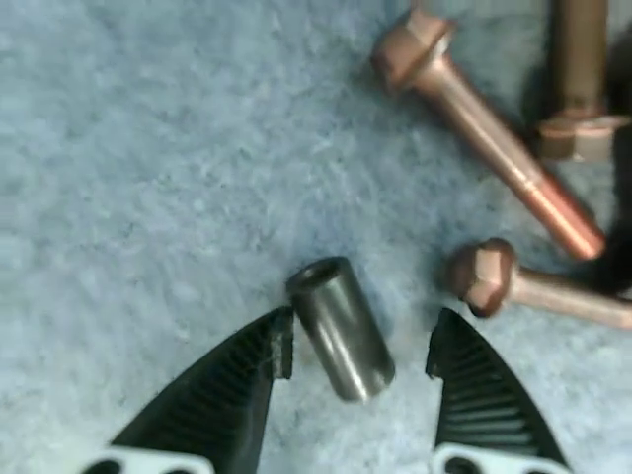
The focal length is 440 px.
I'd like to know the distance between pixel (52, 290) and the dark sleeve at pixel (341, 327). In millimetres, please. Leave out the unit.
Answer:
78
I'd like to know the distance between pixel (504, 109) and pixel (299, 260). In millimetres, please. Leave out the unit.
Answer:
62
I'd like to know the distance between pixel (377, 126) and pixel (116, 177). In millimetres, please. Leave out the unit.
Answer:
65
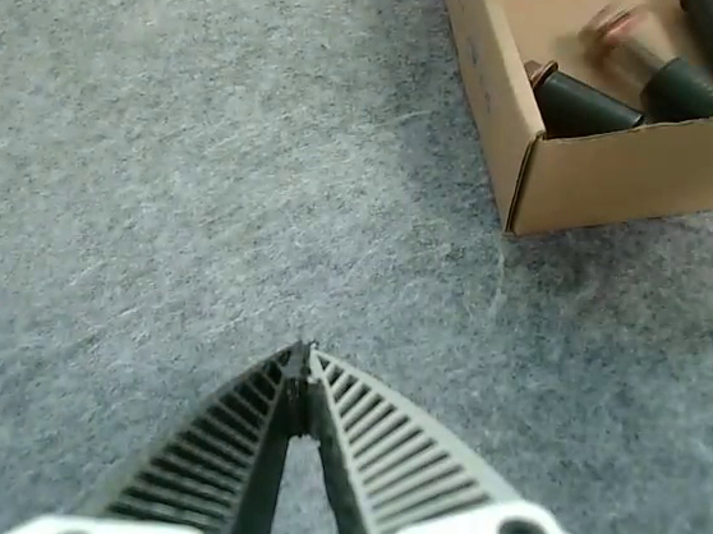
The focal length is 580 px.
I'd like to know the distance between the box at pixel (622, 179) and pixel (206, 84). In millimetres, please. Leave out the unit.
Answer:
170
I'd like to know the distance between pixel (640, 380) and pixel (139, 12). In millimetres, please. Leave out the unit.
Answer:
265
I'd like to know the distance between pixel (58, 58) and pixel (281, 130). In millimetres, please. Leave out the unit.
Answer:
124
